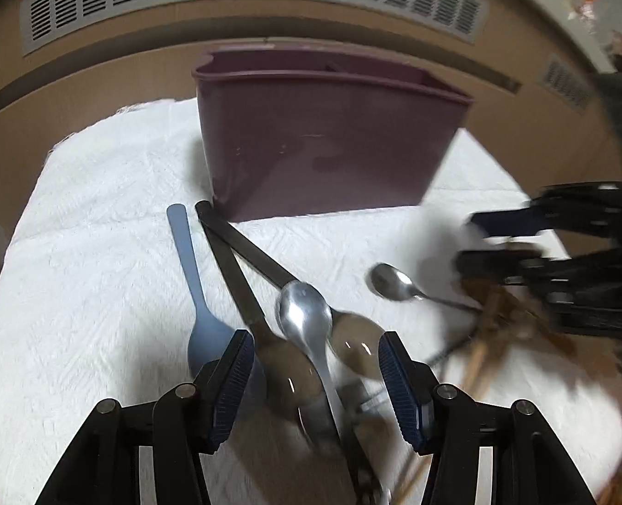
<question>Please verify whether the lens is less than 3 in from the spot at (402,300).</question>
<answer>no</answer>
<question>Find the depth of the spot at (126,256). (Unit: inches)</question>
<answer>about 6.4 in</answer>
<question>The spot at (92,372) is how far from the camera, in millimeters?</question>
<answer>about 115 mm</answer>
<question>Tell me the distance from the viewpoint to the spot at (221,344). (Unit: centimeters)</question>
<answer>about 13.6 cm</answer>
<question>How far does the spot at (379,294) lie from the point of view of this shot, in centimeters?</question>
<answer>about 17.4 cm</answer>
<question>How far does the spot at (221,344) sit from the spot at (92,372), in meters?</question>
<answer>about 0.084 m</answer>
